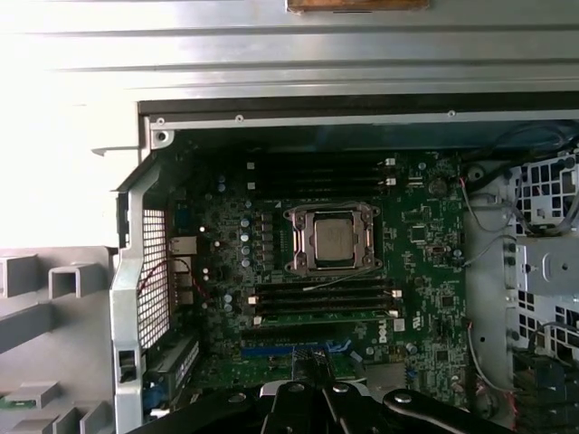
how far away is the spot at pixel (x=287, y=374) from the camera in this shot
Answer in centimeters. It's about 32.5 cm away.
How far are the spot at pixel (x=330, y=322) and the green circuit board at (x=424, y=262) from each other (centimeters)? I'd say 12.0 cm.
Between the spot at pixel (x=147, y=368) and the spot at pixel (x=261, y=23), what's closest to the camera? I'd say the spot at pixel (x=147, y=368).
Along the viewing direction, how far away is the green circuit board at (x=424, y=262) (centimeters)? 38.4 cm or so.
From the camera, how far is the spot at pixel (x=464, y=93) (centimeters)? The camera is 23.1 cm from the spot at pixel (x=464, y=93).
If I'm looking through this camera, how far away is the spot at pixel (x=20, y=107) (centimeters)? Estimated at 38.7 cm.
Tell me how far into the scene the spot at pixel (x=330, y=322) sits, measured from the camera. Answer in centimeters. 37.4 cm or so.
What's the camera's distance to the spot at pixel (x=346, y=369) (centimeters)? 33.3 cm or so.
